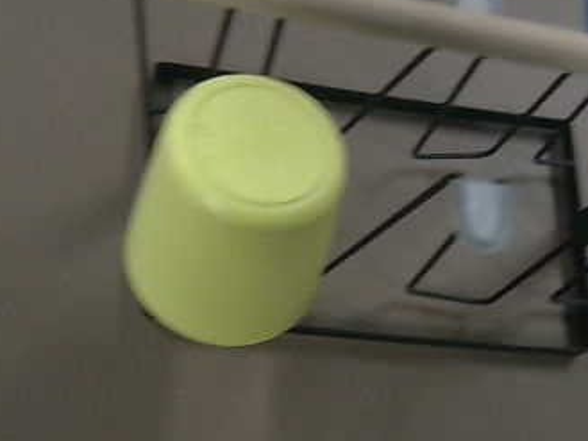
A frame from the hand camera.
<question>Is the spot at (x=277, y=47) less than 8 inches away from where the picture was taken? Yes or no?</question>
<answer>no</answer>
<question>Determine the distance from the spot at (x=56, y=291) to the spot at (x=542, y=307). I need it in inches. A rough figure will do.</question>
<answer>around 9 inches</answer>
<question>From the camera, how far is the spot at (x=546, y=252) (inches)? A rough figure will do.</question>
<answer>around 16 inches</answer>
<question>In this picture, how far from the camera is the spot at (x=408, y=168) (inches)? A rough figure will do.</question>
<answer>around 17 inches</answer>
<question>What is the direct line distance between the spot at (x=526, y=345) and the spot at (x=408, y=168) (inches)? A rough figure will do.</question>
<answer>around 4 inches</answer>
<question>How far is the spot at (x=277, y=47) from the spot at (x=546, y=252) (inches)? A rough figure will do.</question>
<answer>around 7 inches</answer>
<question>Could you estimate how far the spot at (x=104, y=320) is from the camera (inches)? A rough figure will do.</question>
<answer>around 15 inches</answer>
